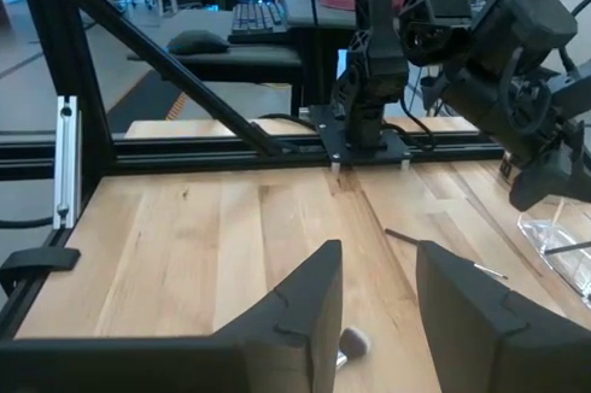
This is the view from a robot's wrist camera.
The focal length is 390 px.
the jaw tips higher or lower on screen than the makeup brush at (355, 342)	higher
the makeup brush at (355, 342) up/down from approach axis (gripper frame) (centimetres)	down by 17
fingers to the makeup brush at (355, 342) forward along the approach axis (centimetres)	16
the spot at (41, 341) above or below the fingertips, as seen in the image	below
